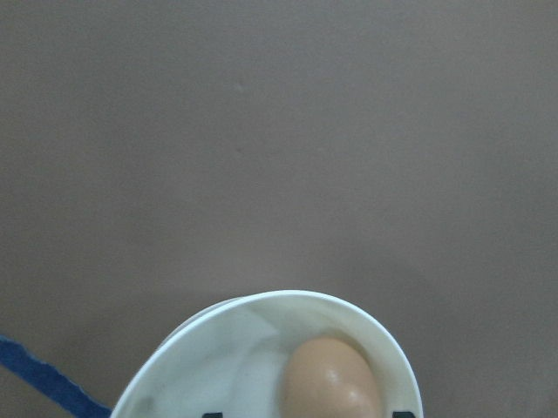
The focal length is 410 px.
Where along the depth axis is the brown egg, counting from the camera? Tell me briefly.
The brown egg is at a depth of 16.4 cm.
